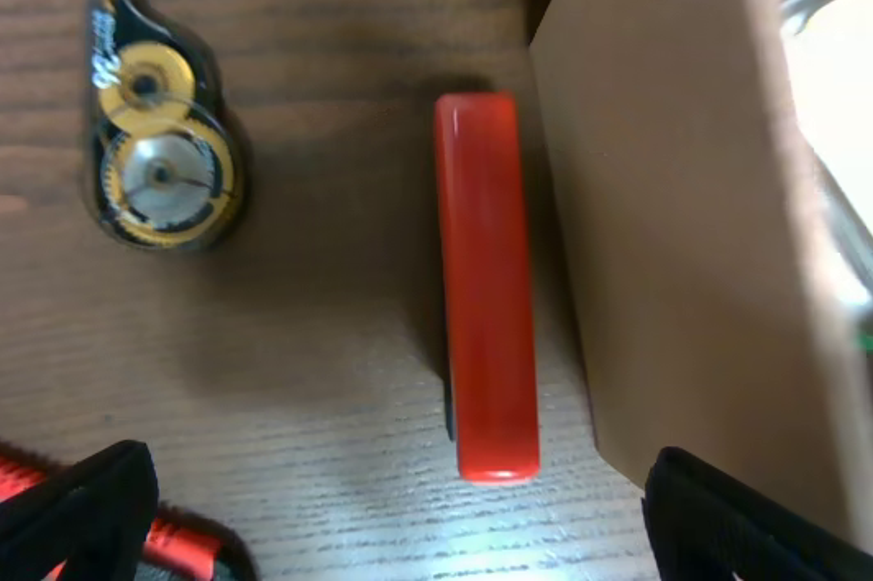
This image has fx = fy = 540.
Is it false that the box @ (x=727, y=370) sits right of the photo's centre? Answer: No.
Sweeping sideways from the photo's centre, which direction gets you to the edge without ever passing the box @ (x=727, y=370), right or left? Answer: Left.
